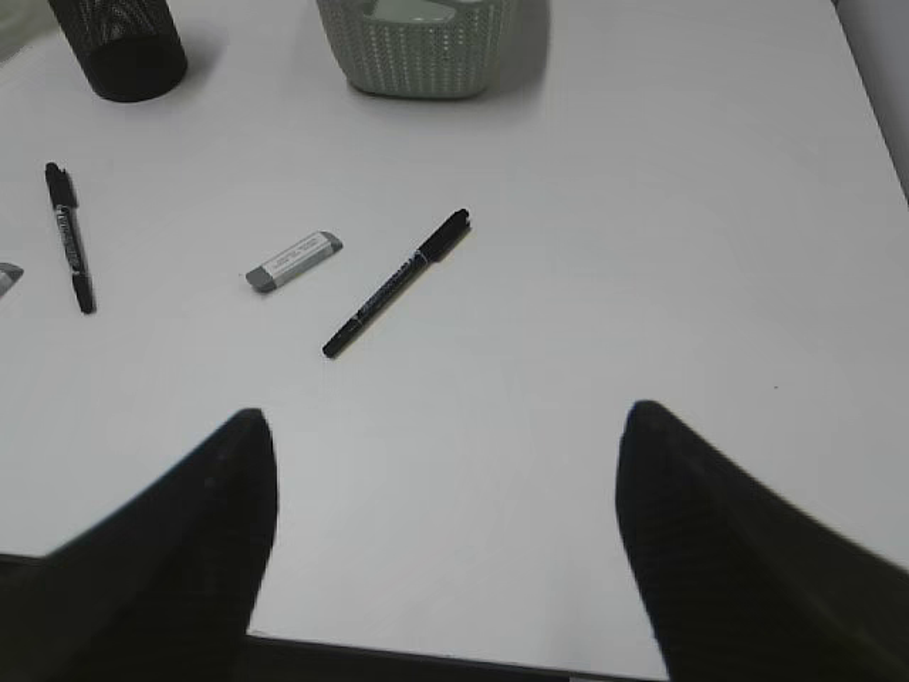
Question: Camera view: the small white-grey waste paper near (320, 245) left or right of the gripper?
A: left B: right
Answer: A

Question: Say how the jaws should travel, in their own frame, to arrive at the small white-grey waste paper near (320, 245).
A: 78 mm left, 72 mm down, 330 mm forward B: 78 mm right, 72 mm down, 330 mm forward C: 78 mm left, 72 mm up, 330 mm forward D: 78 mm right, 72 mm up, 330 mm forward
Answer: A

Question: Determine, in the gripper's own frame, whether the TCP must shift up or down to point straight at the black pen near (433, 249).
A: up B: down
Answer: B

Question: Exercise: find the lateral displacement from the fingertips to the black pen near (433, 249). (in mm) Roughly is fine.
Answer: 5 mm left

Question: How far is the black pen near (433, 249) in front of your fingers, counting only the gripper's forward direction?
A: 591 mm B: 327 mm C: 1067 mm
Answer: B

